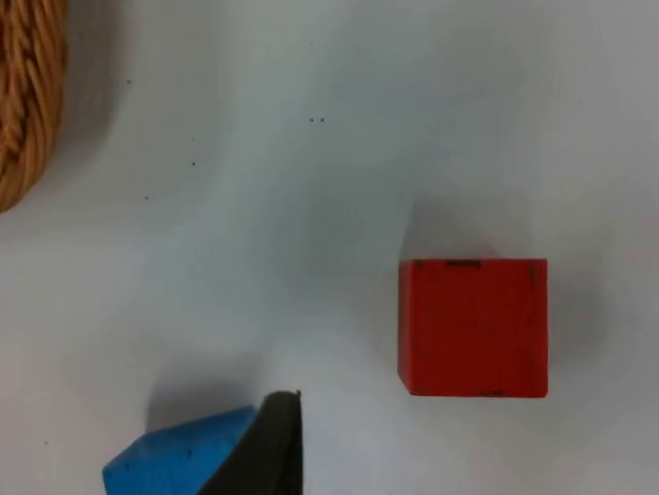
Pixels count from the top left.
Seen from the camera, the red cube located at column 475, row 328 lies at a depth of 8.8 inches.
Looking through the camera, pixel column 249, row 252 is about 10.9 inches away.
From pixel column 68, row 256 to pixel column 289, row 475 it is 8.5 inches.
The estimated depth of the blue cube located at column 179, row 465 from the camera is 8.8 inches.
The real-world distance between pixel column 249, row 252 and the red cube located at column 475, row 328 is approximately 4.1 inches.
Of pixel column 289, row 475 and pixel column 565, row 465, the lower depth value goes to pixel column 289, row 475.
